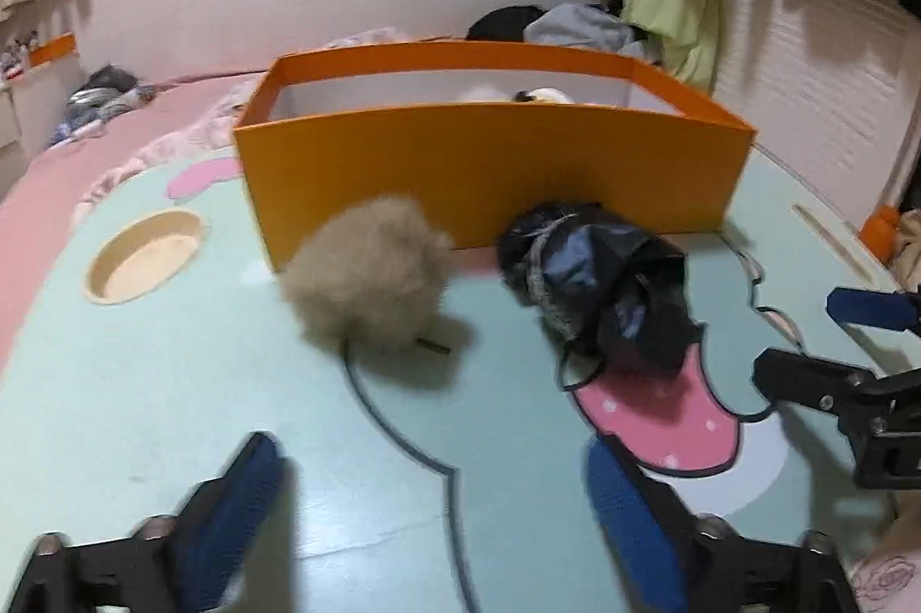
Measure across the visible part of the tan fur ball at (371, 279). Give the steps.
Real size ≈ 4.6 cm
Endpoints: (322, 226), (420, 331)
Apparent size = √((420 − 322)² + (331 − 226)²) = 144 px
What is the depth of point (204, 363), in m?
0.137
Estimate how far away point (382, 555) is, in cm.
9.5
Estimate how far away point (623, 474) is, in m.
0.086
